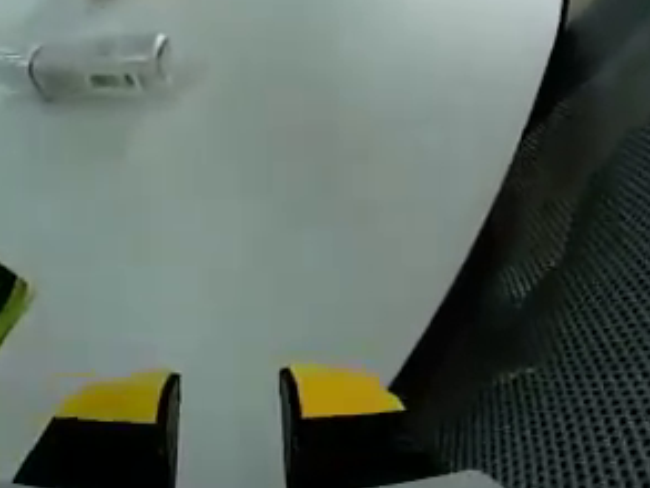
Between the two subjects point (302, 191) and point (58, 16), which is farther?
point (58, 16)

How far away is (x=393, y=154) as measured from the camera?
21.4 centimetres

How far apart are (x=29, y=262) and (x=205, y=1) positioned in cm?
20.4

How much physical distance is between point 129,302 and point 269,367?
0.209 ft

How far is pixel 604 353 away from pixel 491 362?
0.153ft

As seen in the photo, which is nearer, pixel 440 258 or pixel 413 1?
pixel 440 258

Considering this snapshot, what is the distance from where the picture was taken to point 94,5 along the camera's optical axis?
28.1cm

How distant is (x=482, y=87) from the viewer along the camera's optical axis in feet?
0.767

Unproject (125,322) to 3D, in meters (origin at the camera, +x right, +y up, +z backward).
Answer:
(-0.079, -0.034, -0.177)

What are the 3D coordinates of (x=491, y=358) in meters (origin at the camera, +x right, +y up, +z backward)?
(0.066, -0.046, -0.173)

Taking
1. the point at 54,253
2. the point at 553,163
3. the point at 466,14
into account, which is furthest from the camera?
the point at 466,14

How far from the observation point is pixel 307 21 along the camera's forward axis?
0.853 ft

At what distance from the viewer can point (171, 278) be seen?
7.33 inches

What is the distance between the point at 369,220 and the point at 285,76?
96 millimetres

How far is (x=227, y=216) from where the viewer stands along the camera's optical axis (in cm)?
20.0

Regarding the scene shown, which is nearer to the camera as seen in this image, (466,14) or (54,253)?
(54,253)

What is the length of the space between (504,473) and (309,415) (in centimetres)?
9.4

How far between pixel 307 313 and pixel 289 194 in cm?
5.5

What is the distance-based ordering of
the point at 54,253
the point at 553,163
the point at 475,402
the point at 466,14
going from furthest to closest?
the point at 466,14, the point at 553,163, the point at 54,253, the point at 475,402

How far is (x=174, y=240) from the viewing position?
19.4cm

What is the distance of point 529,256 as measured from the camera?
192mm

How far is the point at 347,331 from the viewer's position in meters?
0.177

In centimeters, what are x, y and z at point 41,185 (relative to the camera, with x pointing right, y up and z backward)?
(-14.4, 2.6, -20.7)
